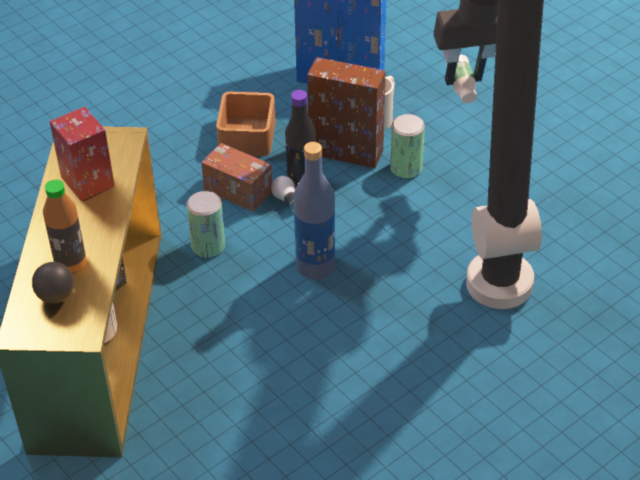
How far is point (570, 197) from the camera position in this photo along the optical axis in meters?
2.687

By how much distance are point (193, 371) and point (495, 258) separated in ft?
1.913

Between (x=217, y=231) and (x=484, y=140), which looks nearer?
(x=217, y=231)

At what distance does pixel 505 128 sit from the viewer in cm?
223.8

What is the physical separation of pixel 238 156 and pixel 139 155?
338mm

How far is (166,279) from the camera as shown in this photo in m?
2.543

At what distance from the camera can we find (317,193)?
2395 millimetres

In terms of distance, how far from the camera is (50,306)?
2123 mm

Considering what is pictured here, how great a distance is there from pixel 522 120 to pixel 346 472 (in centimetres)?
65.8

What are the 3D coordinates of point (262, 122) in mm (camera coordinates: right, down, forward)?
(-123, -252, 2857)

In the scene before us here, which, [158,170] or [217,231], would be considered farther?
[158,170]

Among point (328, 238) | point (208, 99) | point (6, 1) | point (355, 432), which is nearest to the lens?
point (355, 432)

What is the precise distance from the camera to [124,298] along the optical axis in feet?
8.171

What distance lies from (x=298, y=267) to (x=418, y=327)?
263mm

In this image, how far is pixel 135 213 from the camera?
100.95 inches

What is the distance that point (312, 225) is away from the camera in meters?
2.435

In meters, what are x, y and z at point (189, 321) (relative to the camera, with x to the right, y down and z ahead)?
(-0.242, 0.151, 2.468)

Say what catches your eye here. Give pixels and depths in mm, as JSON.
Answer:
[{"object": "can", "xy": [407, 146], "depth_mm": 2665}, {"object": "ball", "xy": [52, 282], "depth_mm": 2081}]
